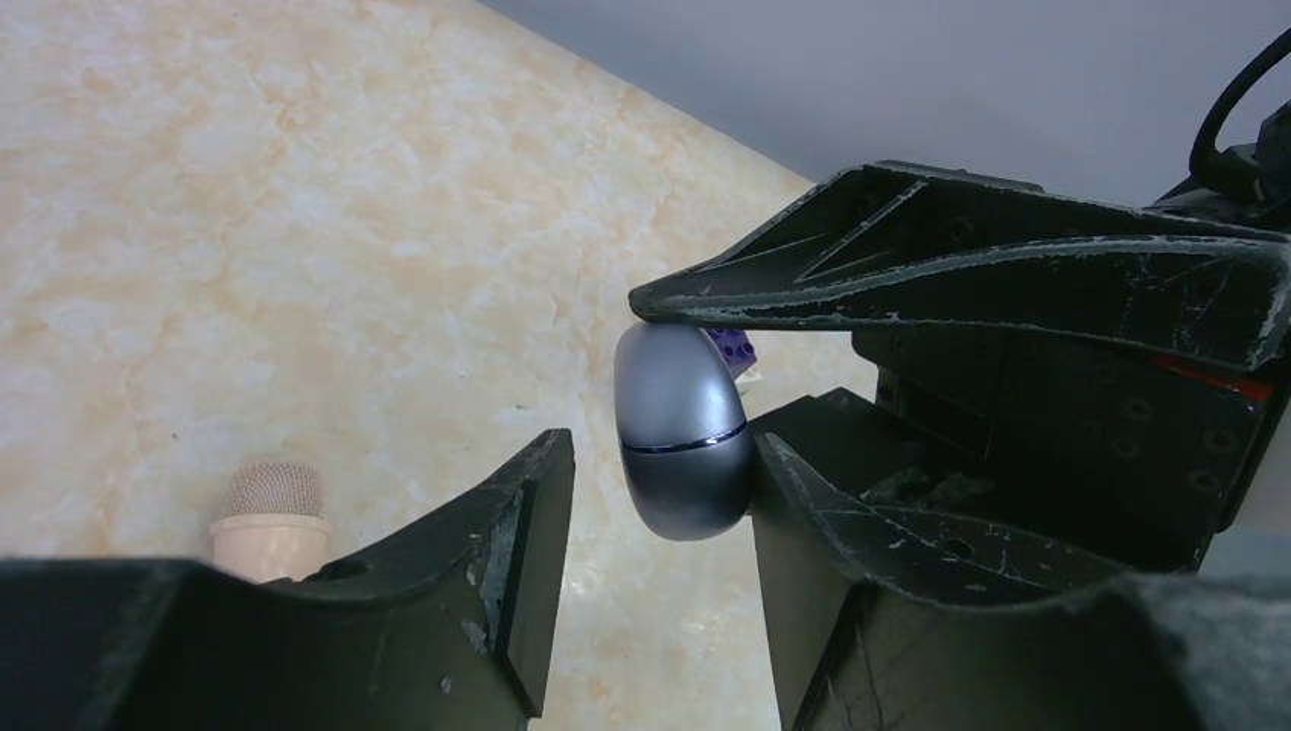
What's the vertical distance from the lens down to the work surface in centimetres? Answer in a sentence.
The camera is 37.3 cm above the work surface.
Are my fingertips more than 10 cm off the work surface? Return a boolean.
True
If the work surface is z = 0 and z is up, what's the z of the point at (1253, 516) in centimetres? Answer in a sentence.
Measured up from the work surface, the point at (1253, 516) is at 30.0 cm.
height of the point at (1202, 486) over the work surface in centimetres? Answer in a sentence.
Relative to the work surface, the height of the point at (1202, 486) is 30.1 cm.
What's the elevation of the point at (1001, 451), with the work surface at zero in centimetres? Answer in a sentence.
Measured up from the work surface, the point at (1001, 451) is at 26.4 cm.
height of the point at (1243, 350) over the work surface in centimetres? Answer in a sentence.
Relative to the work surface, the height of the point at (1243, 350) is 32.7 cm.
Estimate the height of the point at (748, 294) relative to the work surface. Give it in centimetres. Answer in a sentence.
The point at (748, 294) is 27.3 cm above the work surface.
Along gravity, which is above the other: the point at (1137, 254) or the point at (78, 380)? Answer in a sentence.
Of the point at (1137, 254) and the point at (78, 380), the point at (1137, 254) is higher.
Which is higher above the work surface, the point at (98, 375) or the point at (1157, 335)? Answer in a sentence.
The one that's higher is the point at (1157, 335).
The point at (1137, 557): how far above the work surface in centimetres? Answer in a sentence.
Measured up from the work surface, the point at (1137, 557) is at 28.1 cm.
